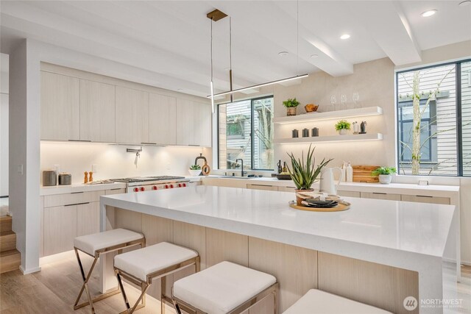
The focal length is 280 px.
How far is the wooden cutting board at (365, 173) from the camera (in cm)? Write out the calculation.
Endpoints: (352, 175), (377, 175)
True size ≈ 35.5 cm
Size in pixels = 377 - 352 = 25 px
Depth = focal length × true size / size in pixels = 280 × 35.5 / 25 = 397.6 cm
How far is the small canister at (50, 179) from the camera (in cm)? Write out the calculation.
Endpoints: (49, 170), (49, 186)
True size ≈ 21.5 cm
Size in pixels = 186 - 170 = 16 px
Depth = focal length × true size / size in pixels = 280 × 21.5 / 16 = 376.2 cm
